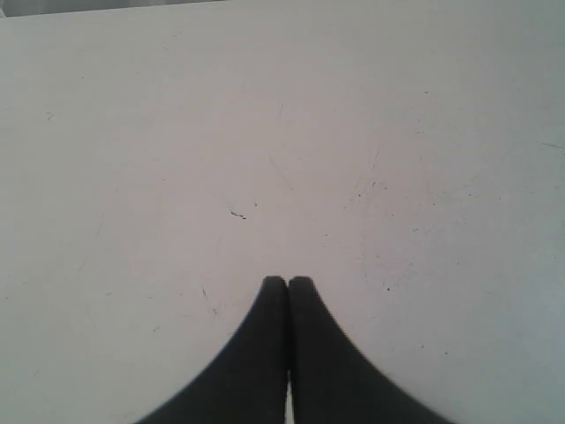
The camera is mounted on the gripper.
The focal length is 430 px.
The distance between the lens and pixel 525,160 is 34 centimeters.
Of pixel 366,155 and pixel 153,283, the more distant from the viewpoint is pixel 366,155.
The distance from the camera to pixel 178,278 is 29 centimeters.
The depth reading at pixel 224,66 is 47 centimeters.
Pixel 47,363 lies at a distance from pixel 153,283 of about 7 centimeters.
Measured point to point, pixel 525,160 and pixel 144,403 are 31 centimeters apart.
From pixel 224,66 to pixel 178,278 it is 27 centimeters.
